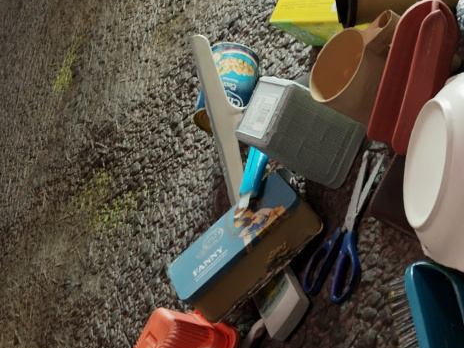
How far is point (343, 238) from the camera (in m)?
0.944
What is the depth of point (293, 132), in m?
0.975
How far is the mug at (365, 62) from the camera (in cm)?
93.6
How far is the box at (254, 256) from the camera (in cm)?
101.0
